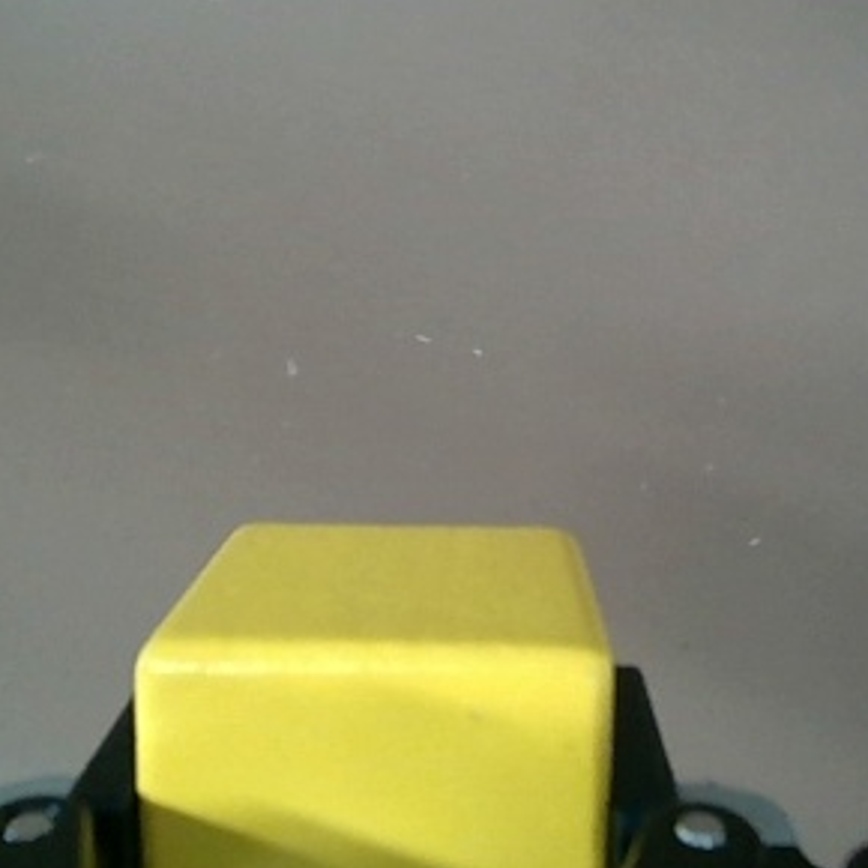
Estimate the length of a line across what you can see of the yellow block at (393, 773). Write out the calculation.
Actual size ≈ 4.8 cm
Opposite edges: (139, 773), (606, 773)
Apparent size = 606 − 139 = 467 px
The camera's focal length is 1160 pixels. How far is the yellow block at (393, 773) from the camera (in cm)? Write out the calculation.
Distance from the camera = focal length × actual size ÷ apparent size = 1160 × 4.8 ÷ 467 = 11.9 cm
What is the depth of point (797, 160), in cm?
42.5
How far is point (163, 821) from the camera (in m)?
0.117
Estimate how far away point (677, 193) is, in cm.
43.2
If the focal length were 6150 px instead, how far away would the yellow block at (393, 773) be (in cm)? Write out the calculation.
Distance from the camera = focal length × actual size ÷ apparent size = 6150 × 4.8 ÷ 467 = 63.2 cm
